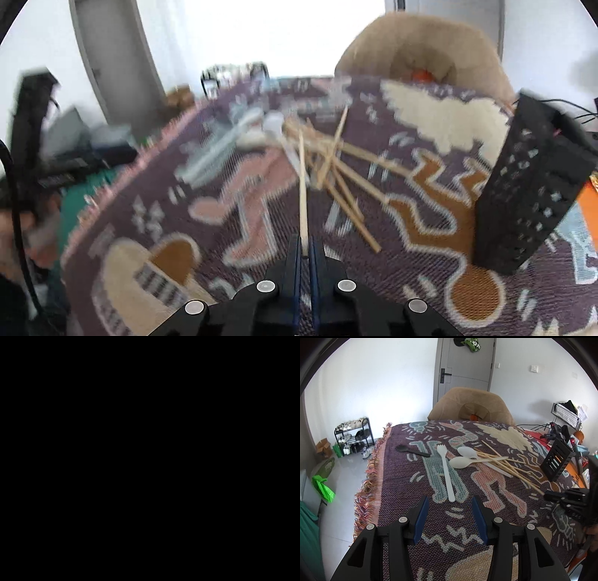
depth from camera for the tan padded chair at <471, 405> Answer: 669 millimeters
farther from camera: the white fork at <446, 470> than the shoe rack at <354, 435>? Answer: no
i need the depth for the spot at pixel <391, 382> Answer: 1066 millimeters
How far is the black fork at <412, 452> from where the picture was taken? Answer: 294 millimeters
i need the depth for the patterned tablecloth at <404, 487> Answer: 211 millimeters
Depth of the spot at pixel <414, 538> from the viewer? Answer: 61 millimeters
